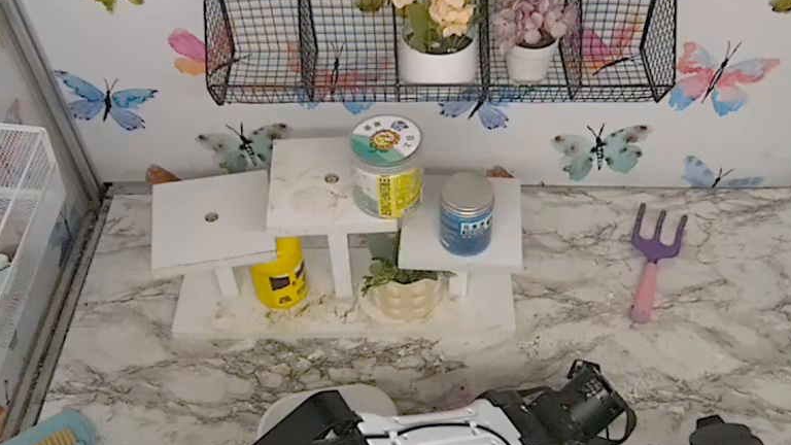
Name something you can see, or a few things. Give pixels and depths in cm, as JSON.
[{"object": "yellow bottle", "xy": [281, 282], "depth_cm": 101.6}, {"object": "purple garden fork", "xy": [655, 248], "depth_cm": 116.4}, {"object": "white stepped display stand", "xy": [282, 246], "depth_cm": 97.9}, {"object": "blue can", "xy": [467, 199], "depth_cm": 89.8}]
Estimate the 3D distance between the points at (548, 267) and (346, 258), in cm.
31.3
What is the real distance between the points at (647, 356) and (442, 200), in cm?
37.4
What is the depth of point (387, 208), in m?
0.870
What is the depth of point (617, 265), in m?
1.148
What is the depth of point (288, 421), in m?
0.551
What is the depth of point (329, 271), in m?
1.049
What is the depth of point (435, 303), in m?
1.059
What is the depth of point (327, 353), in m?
1.045
